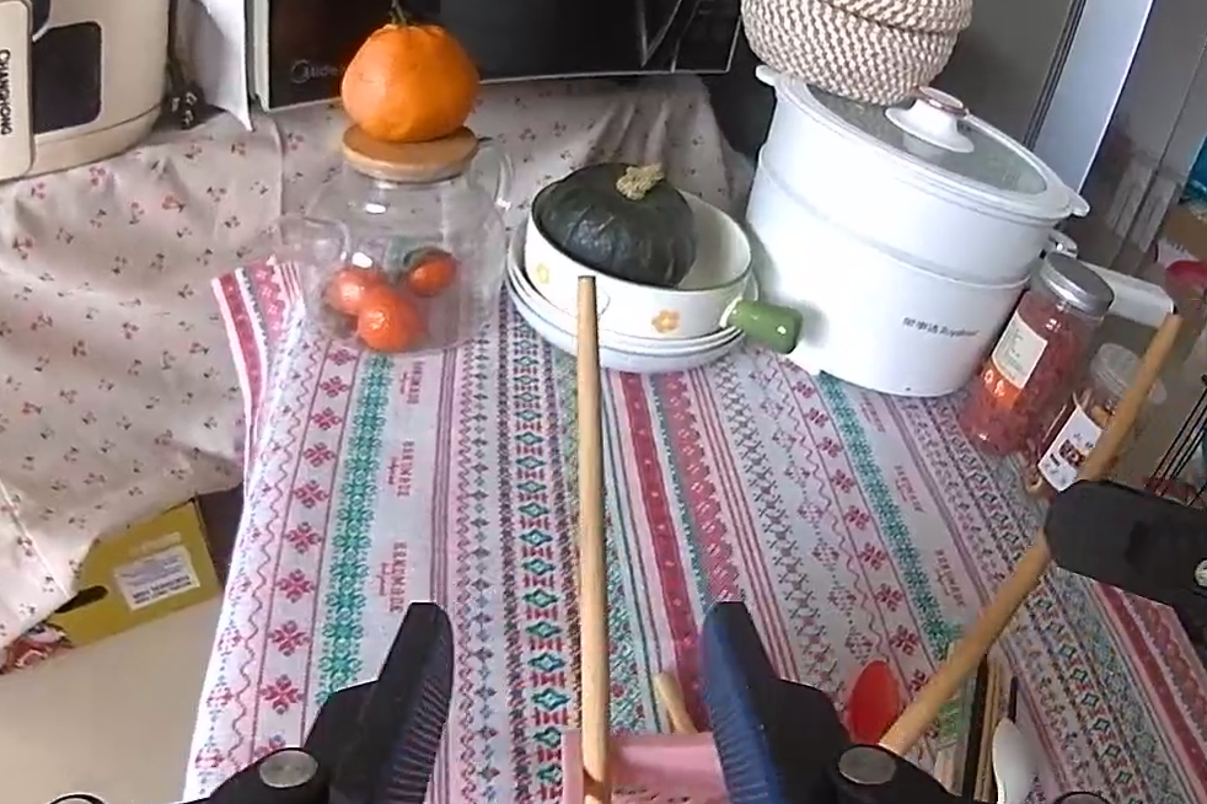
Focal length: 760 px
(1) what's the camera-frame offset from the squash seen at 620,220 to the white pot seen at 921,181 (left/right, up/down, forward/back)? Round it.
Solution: right: 7 inches; up: 1 inch; back: 2 inches
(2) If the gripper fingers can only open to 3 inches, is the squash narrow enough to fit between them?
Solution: nope
